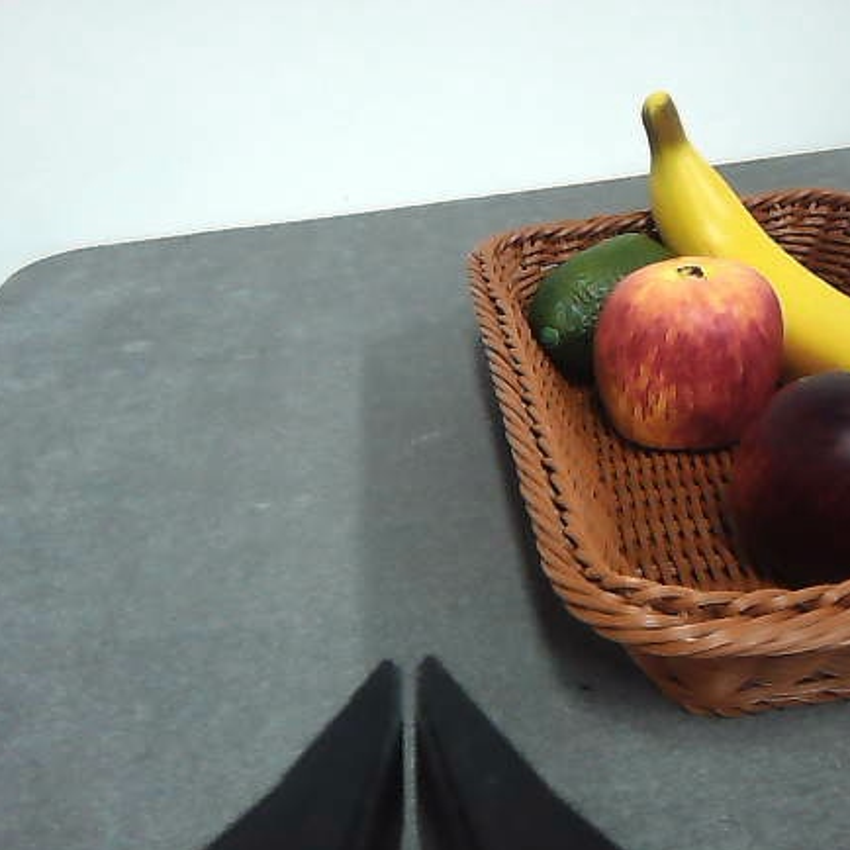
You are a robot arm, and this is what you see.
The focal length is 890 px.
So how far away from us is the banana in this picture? ~34.0 centimetres
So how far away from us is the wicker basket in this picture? ~30.1 centimetres
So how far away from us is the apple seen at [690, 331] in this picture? ~31.4 centimetres
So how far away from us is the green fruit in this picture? ~38.0 centimetres
